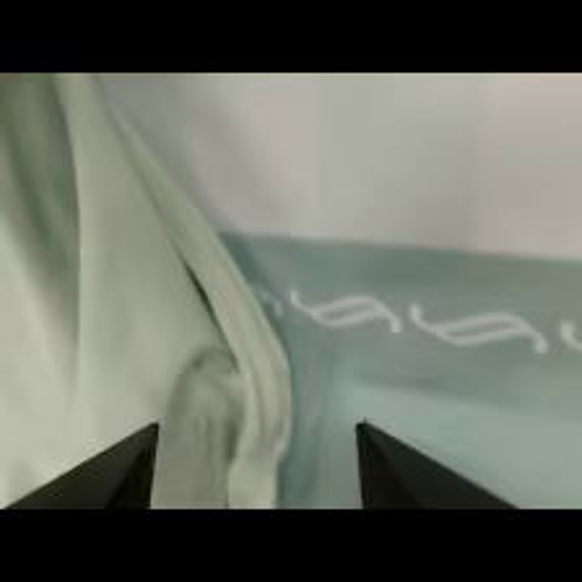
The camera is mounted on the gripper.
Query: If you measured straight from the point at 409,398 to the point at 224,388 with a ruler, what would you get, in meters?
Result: Straight line: 0.065 m.
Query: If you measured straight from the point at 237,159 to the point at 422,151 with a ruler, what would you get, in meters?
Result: Straight line: 0.053 m.
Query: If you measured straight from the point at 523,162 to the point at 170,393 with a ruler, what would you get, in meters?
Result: Straight line: 0.135 m.
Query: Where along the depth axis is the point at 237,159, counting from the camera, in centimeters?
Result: Roughly 17.2 cm.
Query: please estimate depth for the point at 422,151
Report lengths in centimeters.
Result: It's roughly 14.5 cm from the lens.
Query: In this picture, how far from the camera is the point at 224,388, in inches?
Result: Looks like 8.2 in.
